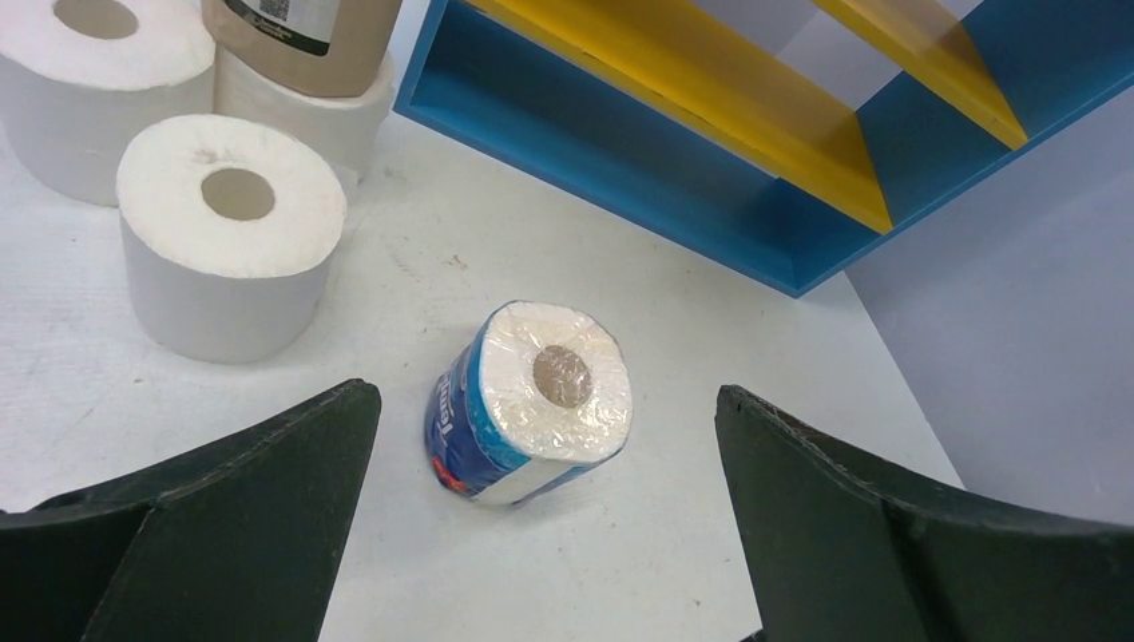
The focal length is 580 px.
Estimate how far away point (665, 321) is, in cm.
58.1
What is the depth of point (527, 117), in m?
0.61
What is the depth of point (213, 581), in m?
0.08
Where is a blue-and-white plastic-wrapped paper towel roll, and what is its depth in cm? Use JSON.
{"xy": [530, 413], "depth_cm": 32.3}
